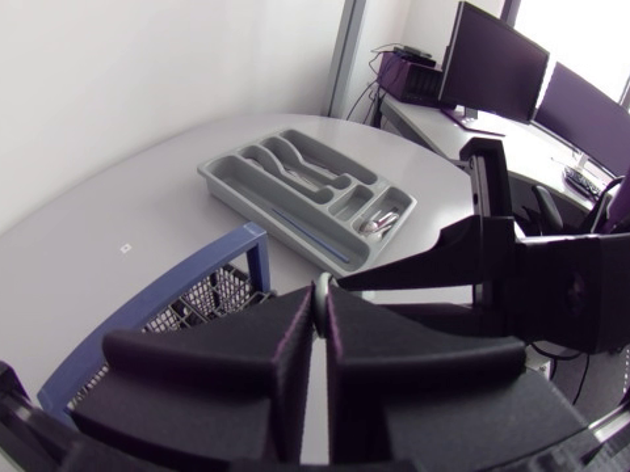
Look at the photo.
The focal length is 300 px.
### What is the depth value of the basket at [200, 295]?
Depth: 28.3 centimetres.

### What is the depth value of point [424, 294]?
Depth: 46.3 centimetres.

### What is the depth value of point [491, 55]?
Depth: 91.6 centimetres.

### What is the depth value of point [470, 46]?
Depth: 88.1 centimetres.

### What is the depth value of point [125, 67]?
Depth: 48.2 centimetres.

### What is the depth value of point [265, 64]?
Depth: 86.3 centimetres.

